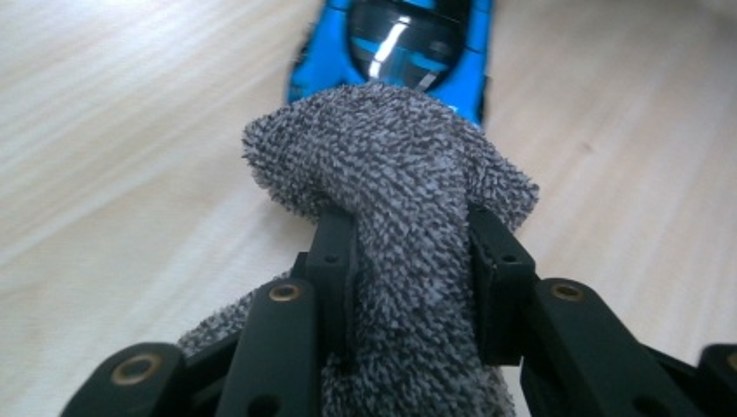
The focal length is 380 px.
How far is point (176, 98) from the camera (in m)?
0.140
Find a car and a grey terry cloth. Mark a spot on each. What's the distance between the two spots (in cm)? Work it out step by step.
Car: at (411, 44), depth ~ 13.2 cm
Grey terry cloth: at (367, 150), depth ~ 8.2 cm
Difference in the image plane ~ 4.8 cm
Depth difference = 13.2 - 8.2 = 5.0 cm
Straight-line distance = sqrt(difference in the image plane**2 + depth difference**2) = sqrt(4.8**2 + 5.0**2) = 6.9 cm
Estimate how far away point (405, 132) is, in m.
0.084
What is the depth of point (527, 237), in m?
0.138
